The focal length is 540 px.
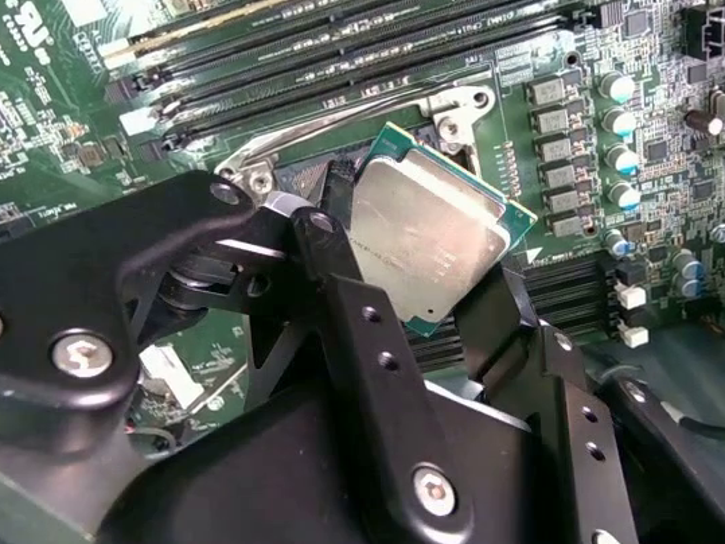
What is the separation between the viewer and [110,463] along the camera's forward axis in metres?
0.063

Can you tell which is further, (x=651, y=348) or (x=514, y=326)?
(x=651, y=348)

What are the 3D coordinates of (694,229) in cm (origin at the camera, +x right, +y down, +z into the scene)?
(13.1, -1.7, 20.4)

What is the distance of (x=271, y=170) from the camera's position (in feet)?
0.621

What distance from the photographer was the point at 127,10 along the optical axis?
16.8cm

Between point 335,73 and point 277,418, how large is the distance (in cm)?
13.4

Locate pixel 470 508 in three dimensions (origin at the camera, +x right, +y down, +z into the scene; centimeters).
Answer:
(1.3, 2.9, 6.5)

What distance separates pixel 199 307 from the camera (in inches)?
4.17

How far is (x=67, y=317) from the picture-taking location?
6.6cm

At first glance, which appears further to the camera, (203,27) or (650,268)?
(650,268)

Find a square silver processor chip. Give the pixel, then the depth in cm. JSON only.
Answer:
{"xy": [428, 241], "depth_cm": 14.4}

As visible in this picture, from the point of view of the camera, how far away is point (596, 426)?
94 millimetres

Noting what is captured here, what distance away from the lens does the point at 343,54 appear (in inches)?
6.74

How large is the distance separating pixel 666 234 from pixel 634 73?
0.067 metres

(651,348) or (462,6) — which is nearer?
(462,6)

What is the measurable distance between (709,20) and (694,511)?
0.481 feet

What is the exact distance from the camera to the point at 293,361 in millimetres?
95

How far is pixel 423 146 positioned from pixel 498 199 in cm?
2.5
